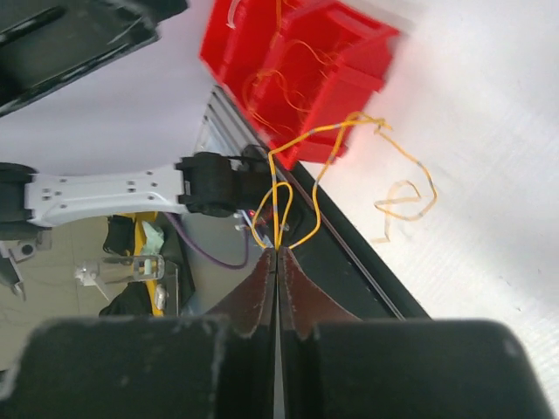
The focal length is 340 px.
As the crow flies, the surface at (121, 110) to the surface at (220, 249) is 0.345 meters.
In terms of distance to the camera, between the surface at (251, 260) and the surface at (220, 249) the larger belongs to the surface at (220, 249).
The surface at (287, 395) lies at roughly 0.065 meters from the camera.
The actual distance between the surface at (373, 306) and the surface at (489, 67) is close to 0.264 meters.
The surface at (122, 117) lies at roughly 0.696 meters from the camera.
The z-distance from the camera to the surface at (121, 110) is 0.685 meters.
